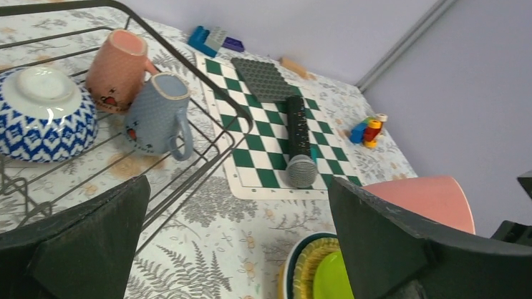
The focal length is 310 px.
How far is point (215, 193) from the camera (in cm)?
42.7
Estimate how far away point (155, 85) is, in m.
0.332
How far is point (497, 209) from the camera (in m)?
0.662
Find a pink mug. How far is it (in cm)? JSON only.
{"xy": [119, 70], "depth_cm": 35.3}
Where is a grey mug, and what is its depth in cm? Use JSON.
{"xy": [158, 116], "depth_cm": 34.1}
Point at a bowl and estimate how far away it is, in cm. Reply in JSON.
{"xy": [37, 113], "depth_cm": 29.0}
